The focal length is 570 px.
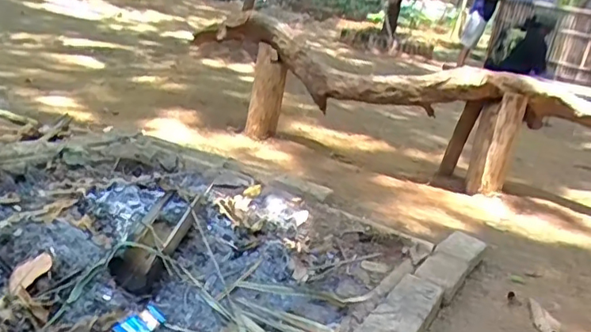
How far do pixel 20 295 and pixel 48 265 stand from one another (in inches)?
3.44

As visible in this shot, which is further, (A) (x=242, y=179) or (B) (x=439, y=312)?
(A) (x=242, y=179)

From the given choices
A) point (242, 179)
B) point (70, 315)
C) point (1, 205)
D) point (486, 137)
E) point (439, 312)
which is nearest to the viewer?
point (70, 315)

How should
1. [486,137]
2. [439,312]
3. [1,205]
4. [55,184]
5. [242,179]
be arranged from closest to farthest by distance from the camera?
[439,312], [1,205], [55,184], [242,179], [486,137]

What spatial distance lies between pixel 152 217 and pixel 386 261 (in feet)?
2.19

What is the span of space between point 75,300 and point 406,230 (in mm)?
1123

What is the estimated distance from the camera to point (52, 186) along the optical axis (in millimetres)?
1791

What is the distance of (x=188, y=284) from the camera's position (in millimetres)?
1339

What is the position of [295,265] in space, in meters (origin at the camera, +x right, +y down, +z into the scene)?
(-0.001, 0.282, 1.602)

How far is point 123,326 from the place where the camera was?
120.2 cm

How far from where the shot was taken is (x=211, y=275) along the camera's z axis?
1400 millimetres

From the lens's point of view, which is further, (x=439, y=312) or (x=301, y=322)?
(x=439, y=312)

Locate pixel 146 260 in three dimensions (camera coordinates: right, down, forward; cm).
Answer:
(-35.5, 22.6, 136.0)

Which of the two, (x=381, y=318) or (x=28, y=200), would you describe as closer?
(x=381, y=318)

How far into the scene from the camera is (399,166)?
2.90 metres

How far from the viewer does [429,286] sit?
1.45 m

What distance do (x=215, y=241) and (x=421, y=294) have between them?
21.87 inches

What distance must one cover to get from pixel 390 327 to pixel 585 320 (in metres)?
0.68

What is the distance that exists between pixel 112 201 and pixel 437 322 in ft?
3.10

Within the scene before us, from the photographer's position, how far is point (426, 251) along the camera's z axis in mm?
1681

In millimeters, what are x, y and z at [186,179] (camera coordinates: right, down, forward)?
(-403, 48, 2107)

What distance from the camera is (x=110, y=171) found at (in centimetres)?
200.4

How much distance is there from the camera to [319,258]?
1650 millimetres
